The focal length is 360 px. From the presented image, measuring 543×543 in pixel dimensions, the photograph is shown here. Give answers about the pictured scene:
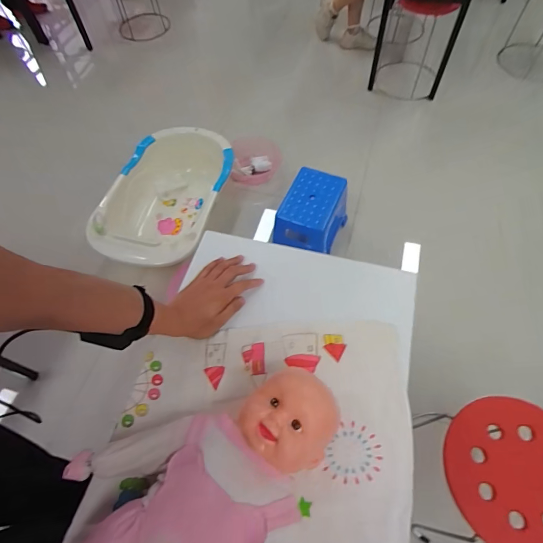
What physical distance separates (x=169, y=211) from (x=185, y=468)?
4.431ft

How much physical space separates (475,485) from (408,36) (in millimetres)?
2445

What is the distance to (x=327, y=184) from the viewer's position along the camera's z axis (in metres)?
1.41

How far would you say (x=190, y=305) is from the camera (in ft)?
1.89

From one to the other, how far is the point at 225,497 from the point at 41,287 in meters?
0.29

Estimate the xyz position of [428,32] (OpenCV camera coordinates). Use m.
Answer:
(0.951, -1.447, 2.194)

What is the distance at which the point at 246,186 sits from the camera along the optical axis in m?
1.71

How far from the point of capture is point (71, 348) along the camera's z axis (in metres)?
1.36

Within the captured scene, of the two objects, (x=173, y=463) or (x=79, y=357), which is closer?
(x=173, y=463)

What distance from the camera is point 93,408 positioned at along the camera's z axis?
1373 millimetres

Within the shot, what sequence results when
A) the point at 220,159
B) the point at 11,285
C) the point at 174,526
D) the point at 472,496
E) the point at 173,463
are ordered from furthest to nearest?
the point at 220,159
the point at 472,496
the point at 173,463
the point at 174,526
the point at 11,285

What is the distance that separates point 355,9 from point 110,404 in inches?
95.08

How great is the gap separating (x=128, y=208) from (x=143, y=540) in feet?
4.74

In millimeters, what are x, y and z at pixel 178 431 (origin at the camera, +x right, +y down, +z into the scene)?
(-119, 204, 465)

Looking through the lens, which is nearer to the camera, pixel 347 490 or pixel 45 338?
pixel 347 490

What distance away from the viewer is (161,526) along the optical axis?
1.279 feet

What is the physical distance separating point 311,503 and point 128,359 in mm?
1127

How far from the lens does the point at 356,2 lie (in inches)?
82.27

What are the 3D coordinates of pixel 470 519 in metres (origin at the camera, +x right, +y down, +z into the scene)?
(0.387, 0.483, 0.713)

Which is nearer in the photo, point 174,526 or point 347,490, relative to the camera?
point 174,526

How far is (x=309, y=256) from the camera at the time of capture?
2.185 ft

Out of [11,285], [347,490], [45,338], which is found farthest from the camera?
[45,338]

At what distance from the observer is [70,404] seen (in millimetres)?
1348
